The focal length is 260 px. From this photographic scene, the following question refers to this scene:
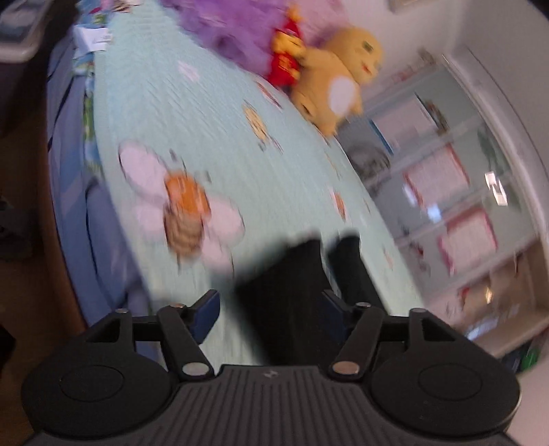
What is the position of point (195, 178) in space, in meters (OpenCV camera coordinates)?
(-0.080, -0.058, 0.262)

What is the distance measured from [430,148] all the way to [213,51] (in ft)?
7.32

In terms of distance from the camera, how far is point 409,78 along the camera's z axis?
190.4 centimetres

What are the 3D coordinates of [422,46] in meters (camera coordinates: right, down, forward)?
(1.284, -1.575, 1.411)

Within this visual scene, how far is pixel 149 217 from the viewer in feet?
0.63

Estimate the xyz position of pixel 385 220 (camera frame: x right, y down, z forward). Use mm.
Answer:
(1122, -122, 2302)

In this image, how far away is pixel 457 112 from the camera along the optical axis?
178.2 cm

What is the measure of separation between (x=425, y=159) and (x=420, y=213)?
52.6cm

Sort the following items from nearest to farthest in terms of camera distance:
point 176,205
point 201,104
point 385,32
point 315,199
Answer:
point 176,205 → point 201,104 → point 315,199 → point 385,32

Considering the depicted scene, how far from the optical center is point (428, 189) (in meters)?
2.06

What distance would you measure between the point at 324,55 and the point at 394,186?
1.66 meters

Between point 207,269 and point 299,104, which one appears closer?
point 207,269

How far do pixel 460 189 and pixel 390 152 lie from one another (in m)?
0.80

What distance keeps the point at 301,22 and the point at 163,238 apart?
111.3cm

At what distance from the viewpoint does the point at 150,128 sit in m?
0.24

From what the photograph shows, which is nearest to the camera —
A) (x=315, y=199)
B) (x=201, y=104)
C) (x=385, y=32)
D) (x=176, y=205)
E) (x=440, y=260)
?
(x=176, y=205)

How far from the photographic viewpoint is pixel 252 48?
0.64m

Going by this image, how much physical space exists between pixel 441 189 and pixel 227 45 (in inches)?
88.94

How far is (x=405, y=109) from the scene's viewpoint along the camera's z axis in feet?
6.67

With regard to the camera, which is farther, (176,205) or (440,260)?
(440,260)

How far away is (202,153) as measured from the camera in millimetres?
295

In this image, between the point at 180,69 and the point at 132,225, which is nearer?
the point at 132,225

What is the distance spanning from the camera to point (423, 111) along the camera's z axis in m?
1.95
